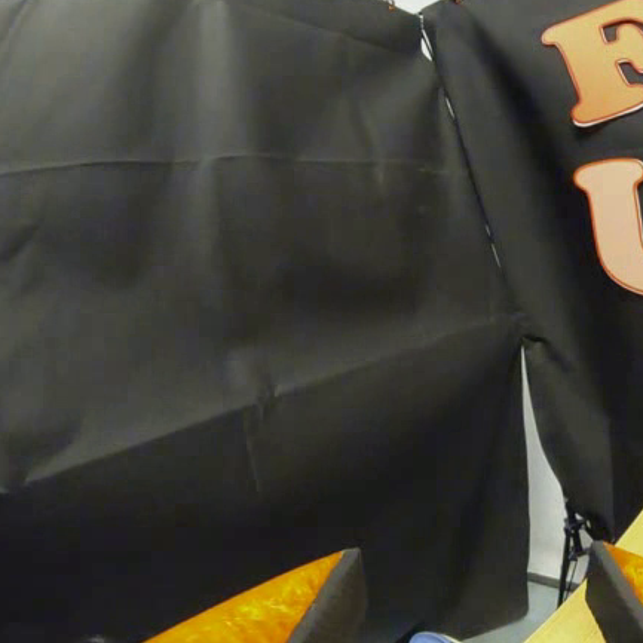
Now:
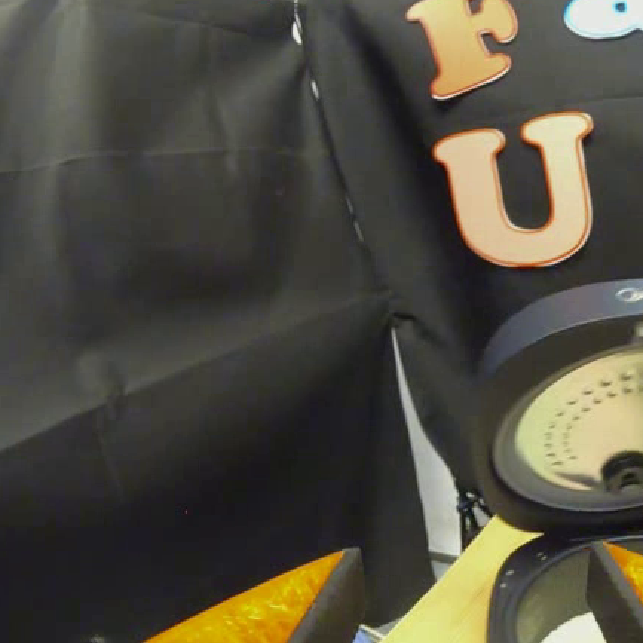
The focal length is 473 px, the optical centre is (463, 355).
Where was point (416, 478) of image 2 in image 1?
[527, 498]
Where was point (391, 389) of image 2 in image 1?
[515, 409]
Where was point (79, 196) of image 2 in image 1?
[232, 194]
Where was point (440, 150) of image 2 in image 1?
[581, 177]
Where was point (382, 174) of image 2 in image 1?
[516, 197]
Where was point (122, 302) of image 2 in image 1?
[275, 304]
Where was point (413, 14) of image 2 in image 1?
[548, 37]
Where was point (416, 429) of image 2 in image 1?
[535, 449]
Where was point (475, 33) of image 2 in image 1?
[613, 61]
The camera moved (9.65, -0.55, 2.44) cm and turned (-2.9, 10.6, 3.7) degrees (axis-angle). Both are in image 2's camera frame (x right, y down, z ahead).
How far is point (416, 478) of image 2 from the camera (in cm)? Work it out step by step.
Match in image 1: (527, 498)
Lens distortion: too large to triangulate
Depth by eye ≈ 121.3 cm
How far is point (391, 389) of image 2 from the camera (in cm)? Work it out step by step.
Match in image 1: (515, 409)
Lens distortion: too large to triangulate
Depth by eye ≈ 111.9 cm
